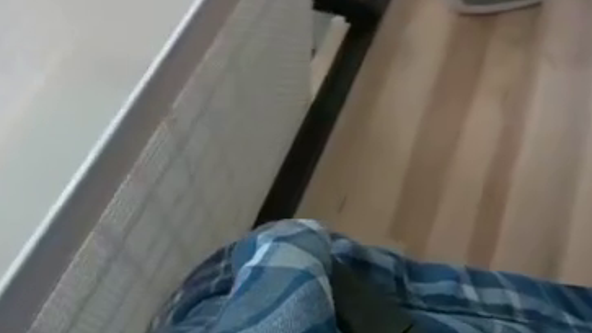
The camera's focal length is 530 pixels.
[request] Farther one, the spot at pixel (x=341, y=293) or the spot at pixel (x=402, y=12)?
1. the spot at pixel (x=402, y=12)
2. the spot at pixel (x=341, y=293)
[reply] 1
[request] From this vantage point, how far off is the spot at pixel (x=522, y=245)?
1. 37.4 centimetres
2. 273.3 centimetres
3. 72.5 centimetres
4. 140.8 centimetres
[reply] 1
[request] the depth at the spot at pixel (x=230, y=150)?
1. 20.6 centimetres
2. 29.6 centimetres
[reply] 2
